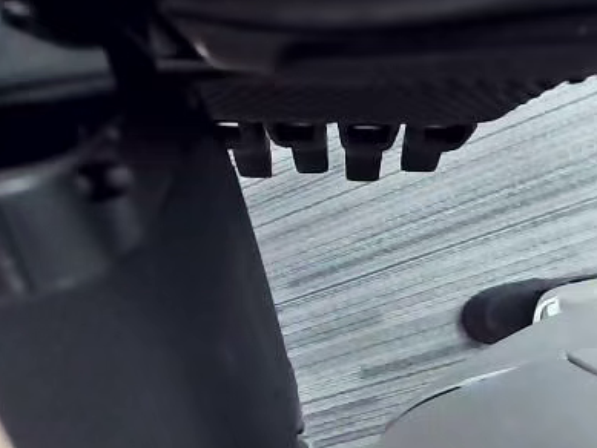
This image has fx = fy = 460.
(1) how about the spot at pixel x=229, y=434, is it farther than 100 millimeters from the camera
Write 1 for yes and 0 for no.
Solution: 0
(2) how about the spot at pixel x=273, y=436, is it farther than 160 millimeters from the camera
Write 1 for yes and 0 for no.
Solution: 0
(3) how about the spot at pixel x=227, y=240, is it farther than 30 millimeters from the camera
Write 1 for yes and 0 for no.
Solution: 1
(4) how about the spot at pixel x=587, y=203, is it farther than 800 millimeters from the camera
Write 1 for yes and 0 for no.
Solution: 0
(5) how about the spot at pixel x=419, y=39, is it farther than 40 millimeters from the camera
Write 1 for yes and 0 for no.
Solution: 1
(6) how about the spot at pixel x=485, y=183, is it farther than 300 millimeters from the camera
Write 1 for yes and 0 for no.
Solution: 1
